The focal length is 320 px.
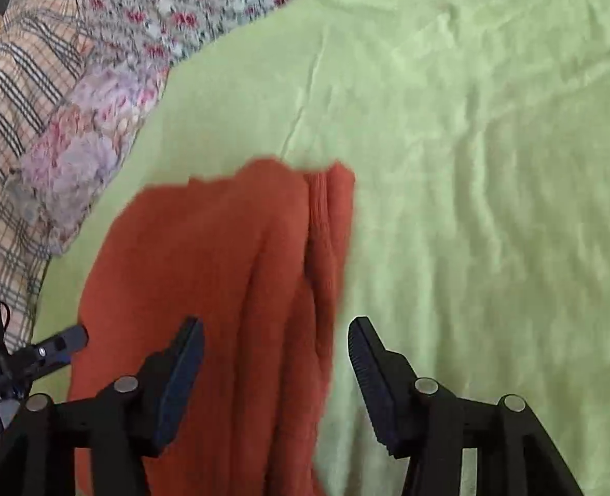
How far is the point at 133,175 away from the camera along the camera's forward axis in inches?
18.15

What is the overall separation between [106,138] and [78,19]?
1.043 ft

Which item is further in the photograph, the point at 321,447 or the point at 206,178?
the point at 206,178

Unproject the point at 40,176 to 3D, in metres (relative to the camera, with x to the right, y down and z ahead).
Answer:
(-0.545, -0.150, 0.481)

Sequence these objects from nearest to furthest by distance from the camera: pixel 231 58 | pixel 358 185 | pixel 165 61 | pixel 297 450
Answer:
pixel 297 450 < pixel 358 185 < pixel 231 58 < pixel 165 61

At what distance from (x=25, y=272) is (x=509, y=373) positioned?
74.9cm

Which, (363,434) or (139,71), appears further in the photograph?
(139,71)

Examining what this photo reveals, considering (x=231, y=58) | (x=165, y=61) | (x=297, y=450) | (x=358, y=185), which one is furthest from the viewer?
(x=165, y=61)

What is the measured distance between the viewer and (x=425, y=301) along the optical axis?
5.75 inches

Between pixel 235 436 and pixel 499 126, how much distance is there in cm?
22.8

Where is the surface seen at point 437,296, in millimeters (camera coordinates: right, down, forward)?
(64, 23, 144)

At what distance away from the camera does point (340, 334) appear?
15.8cm

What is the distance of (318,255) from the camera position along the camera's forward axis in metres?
0.16

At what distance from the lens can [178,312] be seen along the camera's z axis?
0.541 feet

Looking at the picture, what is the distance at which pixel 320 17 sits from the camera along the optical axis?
1.014 ft

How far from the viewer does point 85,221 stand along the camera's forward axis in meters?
0.53

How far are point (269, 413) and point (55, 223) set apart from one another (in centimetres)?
67.4

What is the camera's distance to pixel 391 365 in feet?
0.29

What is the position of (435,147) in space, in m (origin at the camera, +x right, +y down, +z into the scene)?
(0.087, -0.065, 0.190)

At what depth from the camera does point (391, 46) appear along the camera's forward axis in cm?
24.2

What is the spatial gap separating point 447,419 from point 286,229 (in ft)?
0.38

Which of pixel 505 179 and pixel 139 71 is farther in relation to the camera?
pixel 139 71
